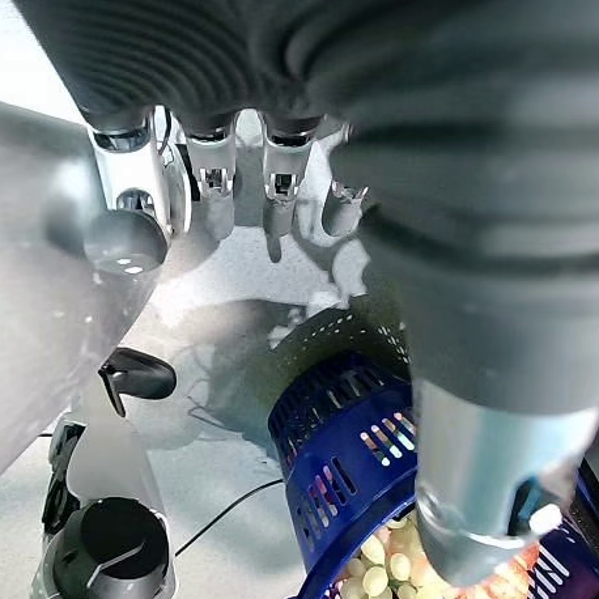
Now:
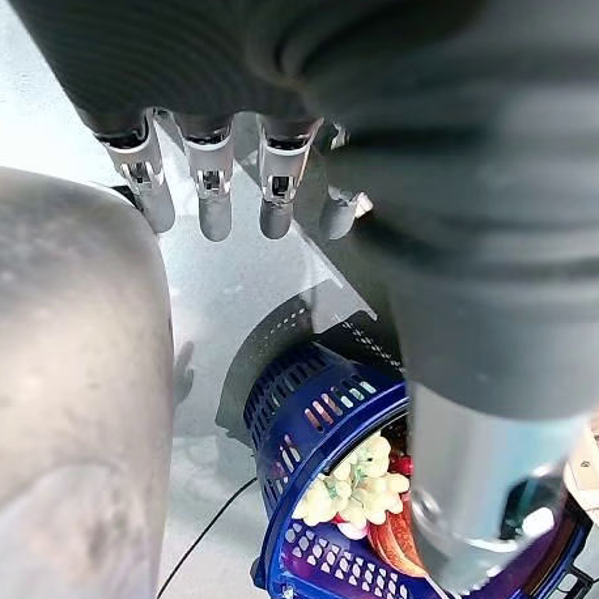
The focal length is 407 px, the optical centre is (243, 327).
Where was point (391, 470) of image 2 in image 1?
hidden
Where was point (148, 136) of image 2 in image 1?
on the gripper
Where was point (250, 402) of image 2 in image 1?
[279, 411]
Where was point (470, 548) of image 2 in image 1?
on the gripper
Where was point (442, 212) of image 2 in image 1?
on the gripper
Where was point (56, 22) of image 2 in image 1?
on the gripper
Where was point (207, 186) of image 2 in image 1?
on the gripper
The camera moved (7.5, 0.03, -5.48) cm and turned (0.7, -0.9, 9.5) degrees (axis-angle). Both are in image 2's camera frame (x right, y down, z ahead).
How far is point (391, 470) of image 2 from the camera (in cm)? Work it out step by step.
Match in image 1: hidden, so can't triangulate
Depth by eye ≈ 52.9 cm
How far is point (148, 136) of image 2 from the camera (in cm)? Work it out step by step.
Match in image 1: it moves with the camera, so can't triangulate
Depth by eye ≈ 11.5 cm
